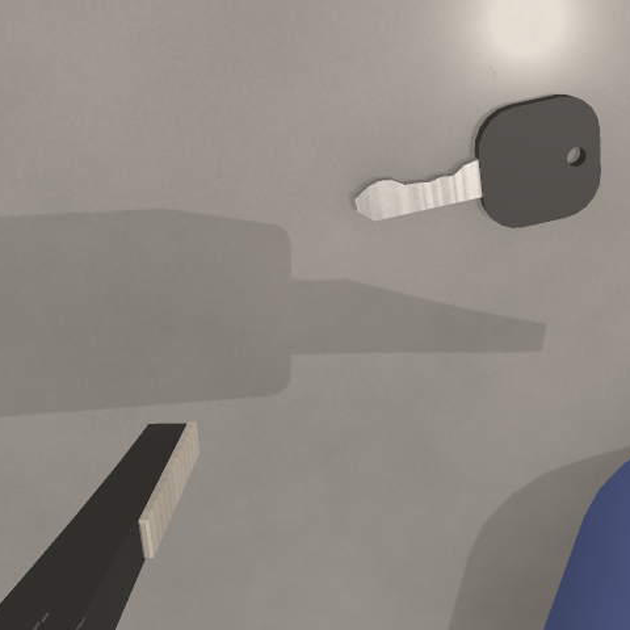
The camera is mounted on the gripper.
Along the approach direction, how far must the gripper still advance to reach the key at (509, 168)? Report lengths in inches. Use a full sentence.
The forward distance from the fingertips along the gripper's pointing direction to the key at (509, 168) is 1.2 in.
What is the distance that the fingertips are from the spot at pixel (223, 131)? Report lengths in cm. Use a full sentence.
The distance from the fingertips to the spot at pixel (223, 131) is 6.9 cm.
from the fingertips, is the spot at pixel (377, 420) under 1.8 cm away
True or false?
false
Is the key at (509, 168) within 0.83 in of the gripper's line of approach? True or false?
false
